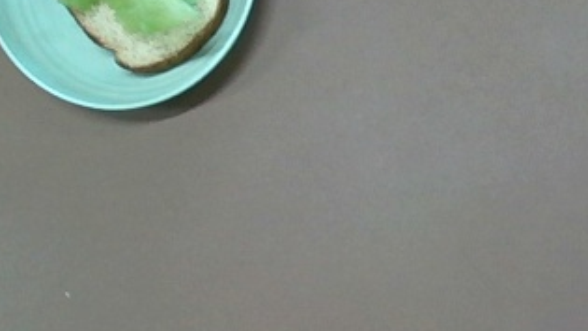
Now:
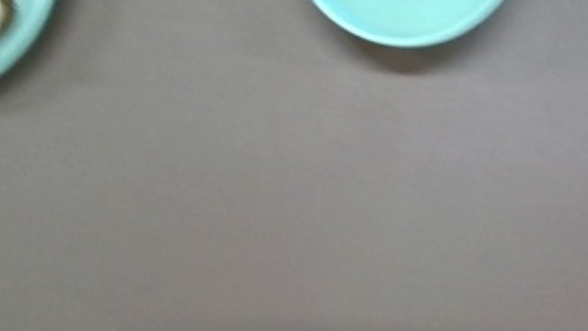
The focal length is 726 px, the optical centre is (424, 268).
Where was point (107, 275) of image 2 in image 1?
[388, 189]
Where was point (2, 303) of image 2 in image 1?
[304, 254]
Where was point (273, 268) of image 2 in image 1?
[536, 117]
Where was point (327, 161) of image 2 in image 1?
[547, 0]
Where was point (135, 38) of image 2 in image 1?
out of view
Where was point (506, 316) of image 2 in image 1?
out of view
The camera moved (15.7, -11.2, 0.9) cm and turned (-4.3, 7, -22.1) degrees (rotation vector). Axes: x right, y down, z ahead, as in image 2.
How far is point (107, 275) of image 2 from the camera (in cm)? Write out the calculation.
In image 1: (388, 189)
Lens distortion: small
Without the rotation = (388, 189) rotated by (4.3, -7, 22.1) degrees = (343, 108)
Shift in x = 343 - 107 = 236 px
Pixels from centre = 343 - 424 = -81 px
Depth = (focal length * move right - pixels from centre * move ahead) / shift = (726 * 15.7 - (-81) * 0.9) / 236 = (11398.2 - (-72.9)) / 236 = 11471.1 / 236 = 48.6 cm
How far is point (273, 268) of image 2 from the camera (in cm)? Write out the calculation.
In image 1: (536, 117)
Lens distortion: small
Without the rotation = (536, 117) rotated by (4.3, -7, 22.1) degrees = (508, 100)
Shift in x = 508 - 273 = 235 px
Pixels from centre = 508 - 424 = 84 px
Depth = (focal length * move right - pixels from centre * move ahead) / shift = (726 * 15.7 - 84 * 0.9) / 235 = (11398.2 - 75.6) / 235 = 11322.6 / 235 = 48.2 cm
